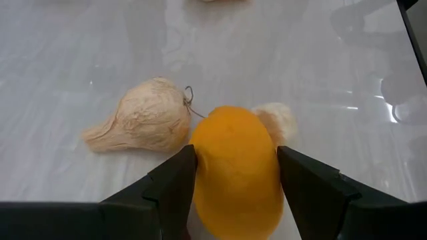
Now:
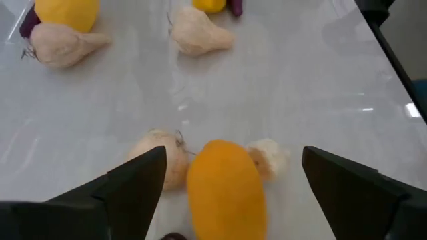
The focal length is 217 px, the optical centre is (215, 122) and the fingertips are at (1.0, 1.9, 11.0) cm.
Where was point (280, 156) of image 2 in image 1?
[292, 121]
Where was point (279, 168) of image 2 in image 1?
[291, 135]
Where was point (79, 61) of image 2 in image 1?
out of view
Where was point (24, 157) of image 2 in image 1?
out of view
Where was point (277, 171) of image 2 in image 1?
[288, 138]
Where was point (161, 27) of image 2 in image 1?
out of view
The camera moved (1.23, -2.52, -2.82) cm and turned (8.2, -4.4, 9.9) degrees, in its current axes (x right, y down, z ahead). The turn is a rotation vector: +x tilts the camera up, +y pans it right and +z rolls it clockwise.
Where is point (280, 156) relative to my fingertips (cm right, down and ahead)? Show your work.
In image 1: (292, 121)
Lens distortion: small
Corrected for the turn = (292, 121) rotated by (-8.2, 4.4, -9.9) degrees = (313, 137)
Disparity in x = 313 - 280 = 33 px
Pixels from centre = 313 - 215 = 98 px
Depth = (focal length × move right - pixels from centre × move ahead) / disparity = (217 × 1.23 - 98 × (-2.82)) / 33 = (266.91 - (-276.36)) / 33 = 543.27 / 33 = 16.5 cm
Right of the camera = (x - centre x) × depth / focal length = (280 - 215) × 16.5 / 217 = 4.9 cm
Down from the camera = (y - centre y) × depth / focal length = (156 - 122) × 16.5 / 217 = 2.6 cm
Offset = (right, down, depth) - fingertips = (4.9, 2.6, 16.5) - (1.0, 1.9, 11.0) = (3.9, 0.7, 5.5) cm
Between the fingers? no
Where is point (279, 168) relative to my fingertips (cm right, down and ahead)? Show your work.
In image 1: (291, 135)
Lens distortion: small
Corrected for the turn = (291, 135) rotated by (-8.2, 4.4, -9.9) degrees = (315, 152)
Disparity in x = 315 - 279 = 36 px
Pixels from centre = 315 - 215 = 100 px
Depth = (focal length × move right - pixels from centre × move ahead) / disparity = (217 × 1.23 - 100 × (-2.82)) / 36 = (266.91 - (-282)) / 36 = 548.91 / 36 = 15.2 cm
Right of the camera = (x - centre x) × depth / focal length = (279 - 215) × 15.2 / 217 = 4.5 cm
Down from the camera = (y - centre y) × depth / focal length = (168 - 122) × 15.2 / 217 = 3.2 cm
Offset = (right, down, depth) - fingertips = (4.5, 3.2, 15.2) - (1.0, 1.9, 11.0) = (3.5, 1.3, 4.2) cm
Between the fingers? no
